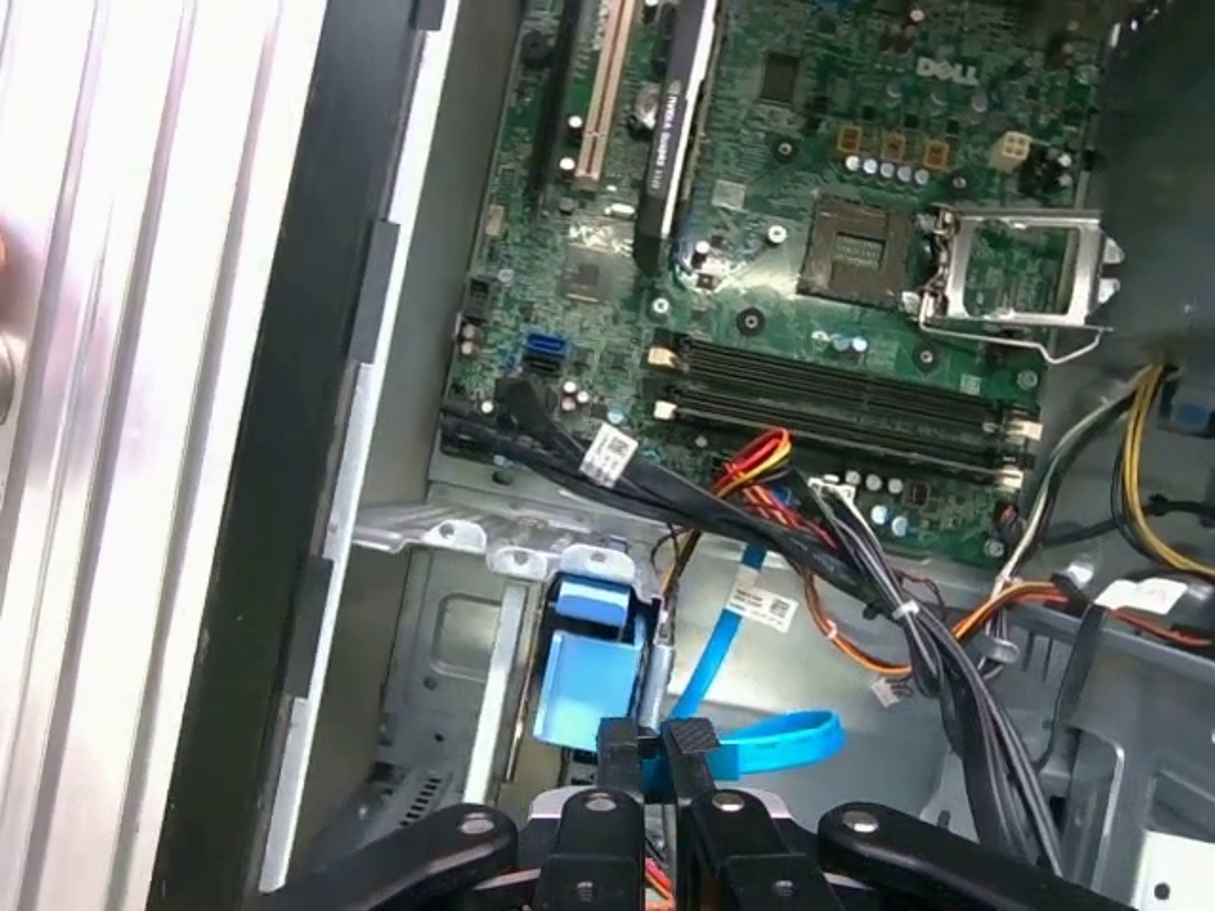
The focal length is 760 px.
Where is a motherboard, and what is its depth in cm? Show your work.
Location: (762, 213)
Edges: (495, 169), (1096, 298)
Apparent span = √((1096 − 495)² + (298 − 169)²) = 615 px
Real span ≈ 24.6 cm
Distance from the camera = focal length × real span ÷ apparent span = 760 × 24.6 ÷ 615 = 30.4 cm
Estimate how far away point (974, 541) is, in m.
0.31
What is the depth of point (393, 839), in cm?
10.1
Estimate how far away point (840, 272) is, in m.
0.31
